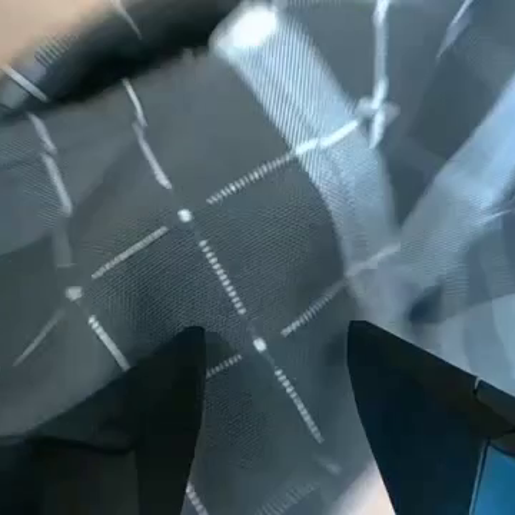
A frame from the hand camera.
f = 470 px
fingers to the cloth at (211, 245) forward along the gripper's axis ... 0.01 metres
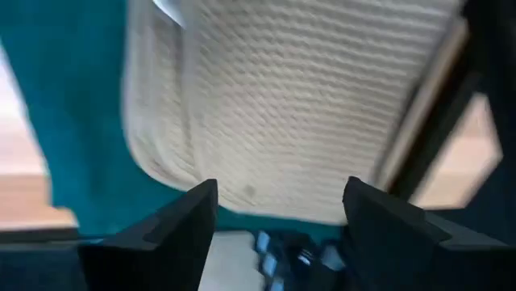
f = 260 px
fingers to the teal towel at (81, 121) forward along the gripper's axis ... 0.06 metres
